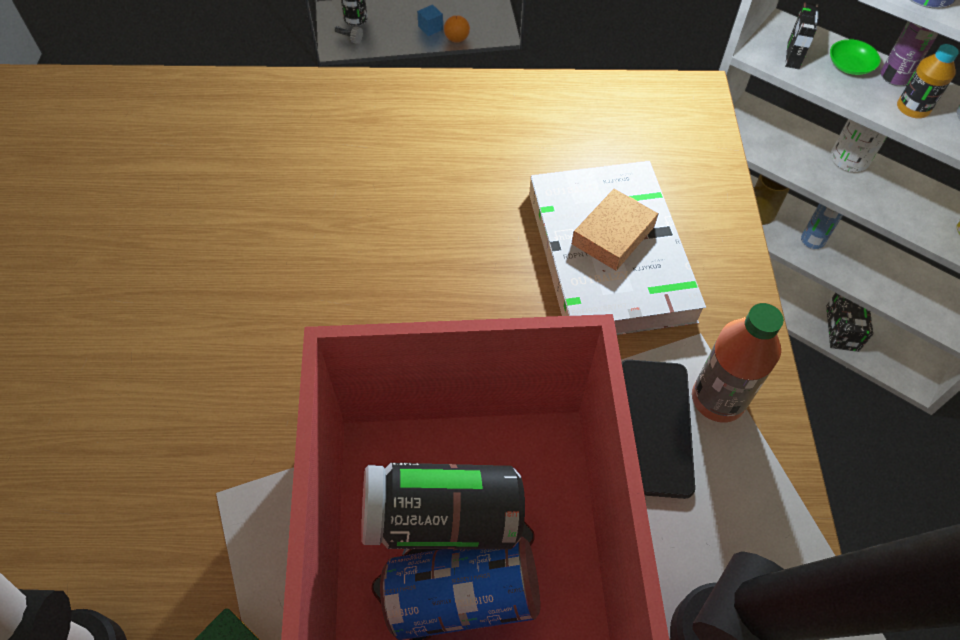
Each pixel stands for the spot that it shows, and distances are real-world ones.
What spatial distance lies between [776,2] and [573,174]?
0.845 metres

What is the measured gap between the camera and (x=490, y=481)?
612 mm

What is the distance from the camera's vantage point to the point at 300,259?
0.910 metres

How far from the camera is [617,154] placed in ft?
3.290

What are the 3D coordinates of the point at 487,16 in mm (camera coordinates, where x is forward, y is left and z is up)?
(2472, -23, 949)

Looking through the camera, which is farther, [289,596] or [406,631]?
[406,631]

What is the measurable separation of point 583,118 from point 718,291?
0.305 m

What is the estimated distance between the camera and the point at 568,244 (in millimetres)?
885

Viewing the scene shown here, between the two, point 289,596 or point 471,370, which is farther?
point 471,370

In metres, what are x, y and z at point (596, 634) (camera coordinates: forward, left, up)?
(0.691, -0.102, -0.275)

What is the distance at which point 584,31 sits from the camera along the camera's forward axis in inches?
96.90

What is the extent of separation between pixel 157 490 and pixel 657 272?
559 mm

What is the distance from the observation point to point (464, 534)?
1.971 feet

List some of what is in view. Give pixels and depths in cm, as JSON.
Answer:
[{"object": "jar", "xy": [442, 506], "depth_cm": 59.5}, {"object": "bottle", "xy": [739, 364], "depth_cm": 71.4}]

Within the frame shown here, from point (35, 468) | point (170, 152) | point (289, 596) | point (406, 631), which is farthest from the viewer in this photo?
point (170, 152)

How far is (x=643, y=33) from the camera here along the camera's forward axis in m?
2.459

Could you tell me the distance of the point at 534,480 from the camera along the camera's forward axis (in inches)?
30.14

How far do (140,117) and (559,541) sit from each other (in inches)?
29.85
